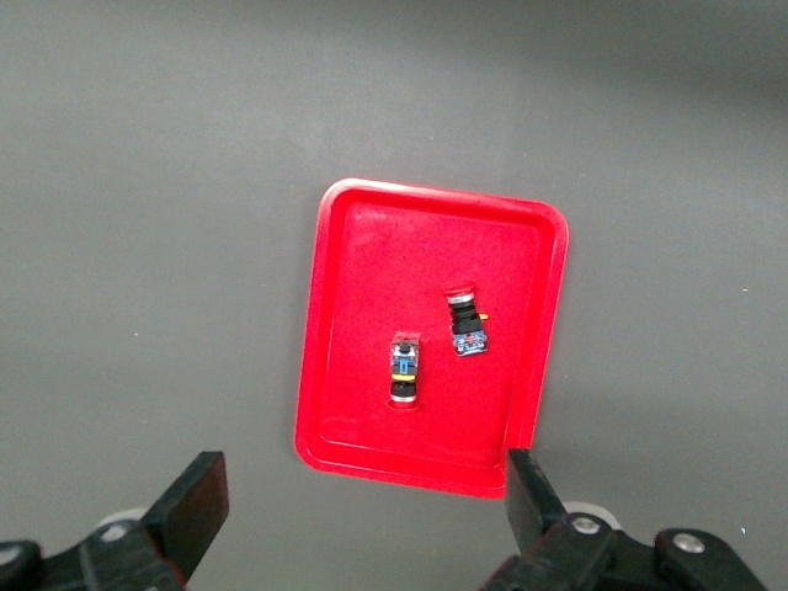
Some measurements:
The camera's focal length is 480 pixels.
(1) up or down, gripper frame, gripper line to the red tray near (357,308), how far
Report lengths in cm. Leave out the unit. Count up as positive.
Solution: 2.0
(2) how far left or right do the fingers have to go to be in line with the red tray near (357,308)
Report lengths in cm. Leave out the unit. Use signs: + is right.
Solution: -3.6
(3) With 30 centimeters more along my pointing direction, would I still be short of the red tray near (357,308)? (yes/no)
Solution: Yes
